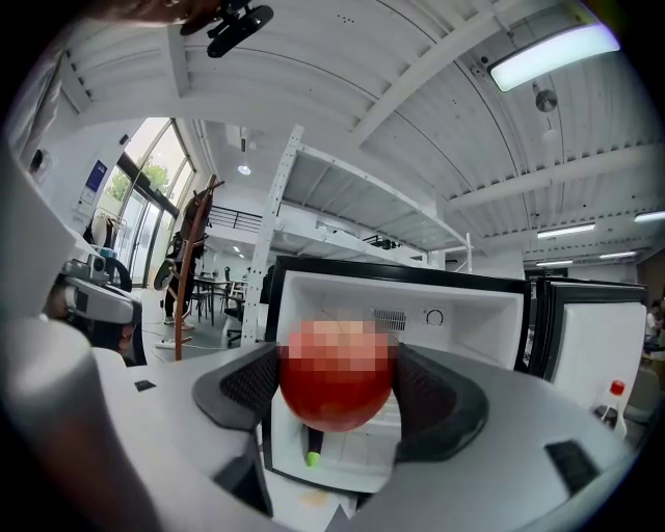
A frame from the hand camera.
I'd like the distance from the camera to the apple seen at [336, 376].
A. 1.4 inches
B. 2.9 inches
B. 2.9 inches
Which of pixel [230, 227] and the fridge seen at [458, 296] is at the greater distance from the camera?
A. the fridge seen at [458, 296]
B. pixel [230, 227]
B. pixel [230, 227]
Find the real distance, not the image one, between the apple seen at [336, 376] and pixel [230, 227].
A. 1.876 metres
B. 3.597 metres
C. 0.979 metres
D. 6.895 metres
D. 6.895 metres
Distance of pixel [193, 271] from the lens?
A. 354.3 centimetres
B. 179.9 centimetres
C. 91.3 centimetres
B. 179.9 centimetres
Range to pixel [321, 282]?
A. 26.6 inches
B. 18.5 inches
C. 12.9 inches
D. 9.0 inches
D. 9.0 inches
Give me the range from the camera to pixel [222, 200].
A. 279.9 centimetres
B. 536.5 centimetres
B. 536.5 centimetres
